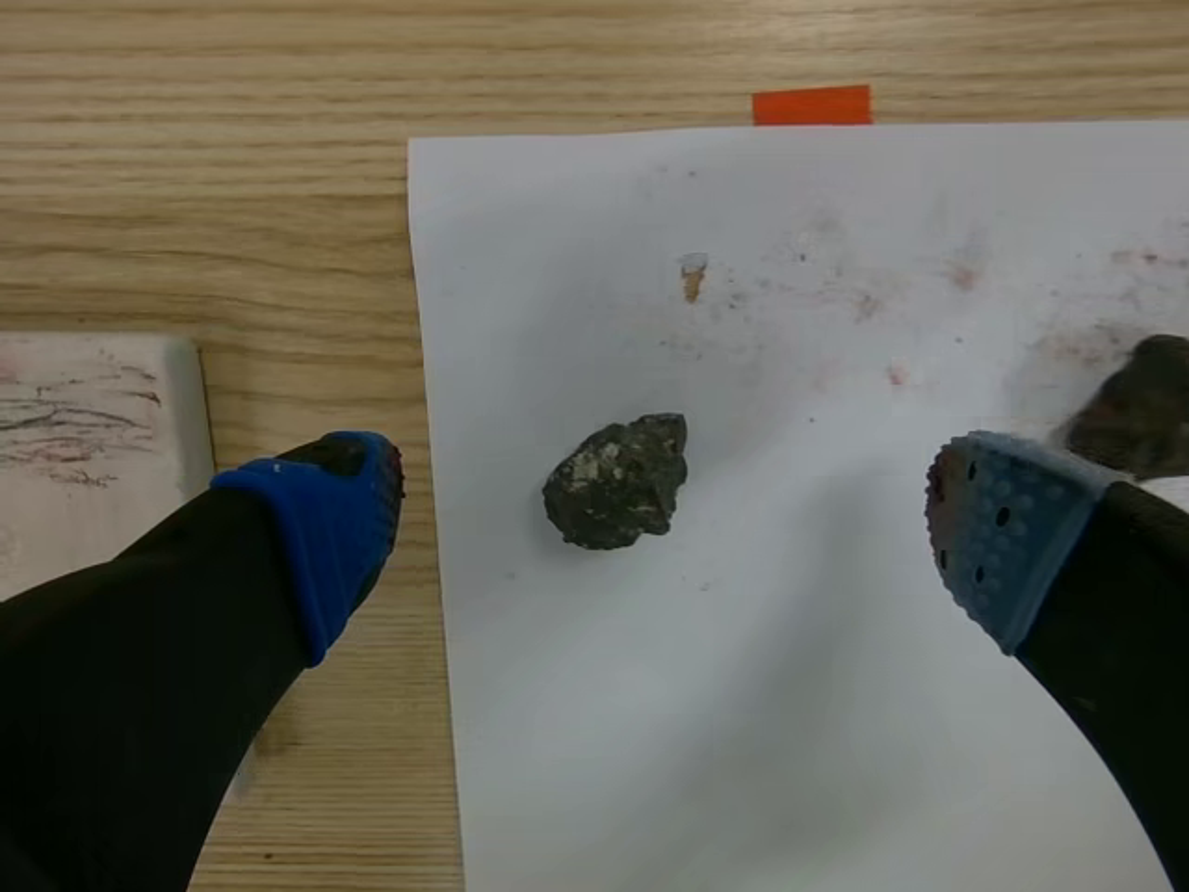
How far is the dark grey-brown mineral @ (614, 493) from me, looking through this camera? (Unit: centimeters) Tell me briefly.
12.9 cm from the camera.
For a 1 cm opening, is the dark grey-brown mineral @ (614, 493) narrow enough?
No.
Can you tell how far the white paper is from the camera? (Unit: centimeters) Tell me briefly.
Roughly 15.9 cm.
